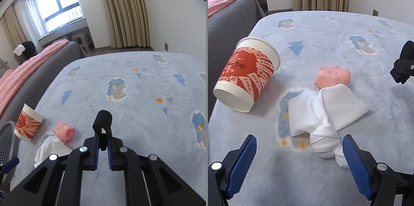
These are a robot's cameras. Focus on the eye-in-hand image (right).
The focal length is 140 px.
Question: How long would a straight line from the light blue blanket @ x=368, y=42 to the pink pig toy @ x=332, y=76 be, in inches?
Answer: My estimate is 7.6 inches.

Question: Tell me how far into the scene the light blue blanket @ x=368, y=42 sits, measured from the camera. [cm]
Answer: I'd estimate 28.4 centimetres.

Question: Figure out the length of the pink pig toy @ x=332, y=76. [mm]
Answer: It's 46 millimetres long.

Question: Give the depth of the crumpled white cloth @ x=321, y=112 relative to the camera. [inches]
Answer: Estimated at 5.6 inches.

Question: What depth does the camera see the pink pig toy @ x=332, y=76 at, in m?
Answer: Estimated at 0.178 metres.

